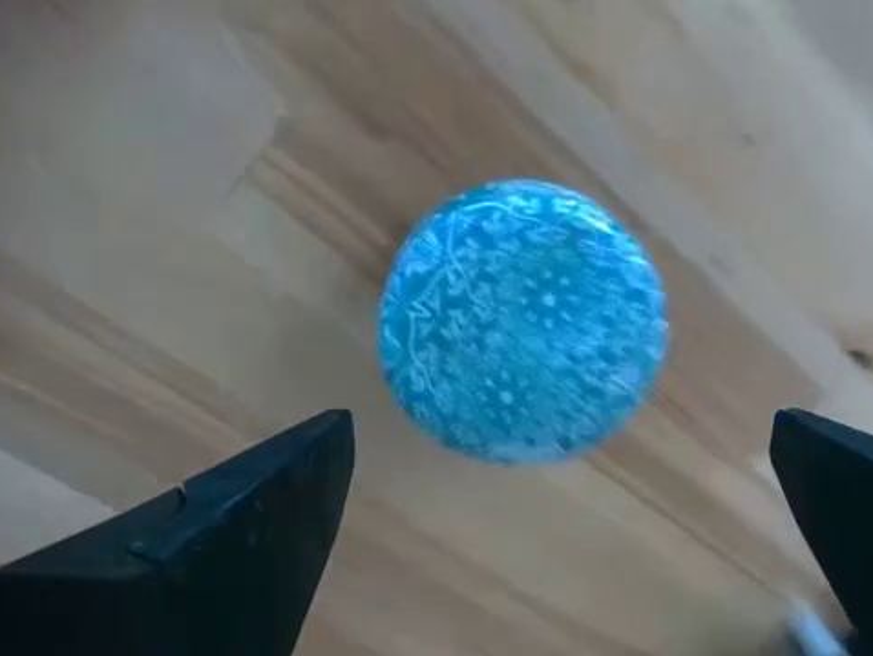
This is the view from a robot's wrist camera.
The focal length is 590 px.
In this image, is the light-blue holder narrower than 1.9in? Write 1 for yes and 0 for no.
0

